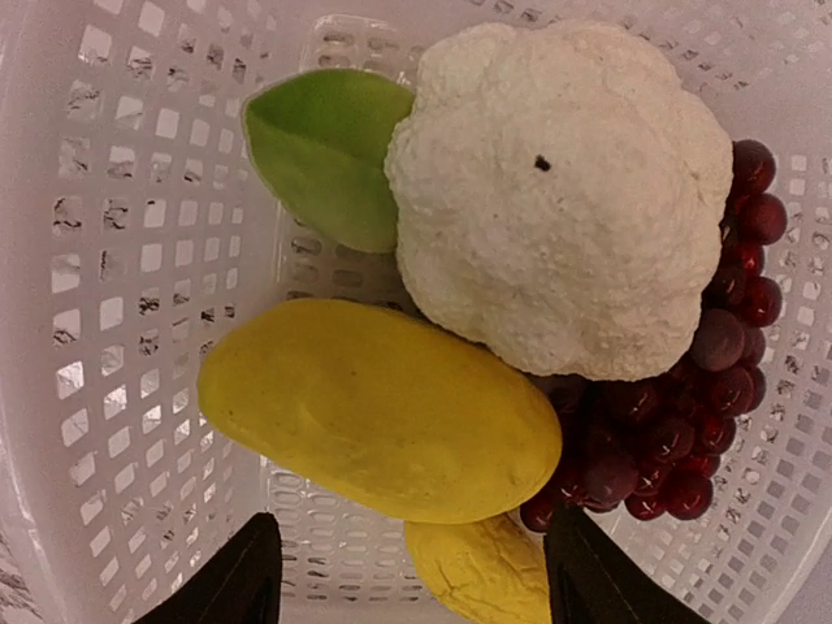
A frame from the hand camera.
If the left and right halves of the photo were swapped, would the white cauliflower end up in the right half? No.
Where, left or right, would the white lattice basket seen at (118, 221) be in a top-bottom flipped copy of the picture? Left.
Which way should the gripper drift, left or right, to bump into the white cauliflower? Right.
Starting from the centre of the picture, which direction leads toward the white lattice basket seen at (118, 221), left or right? Left.
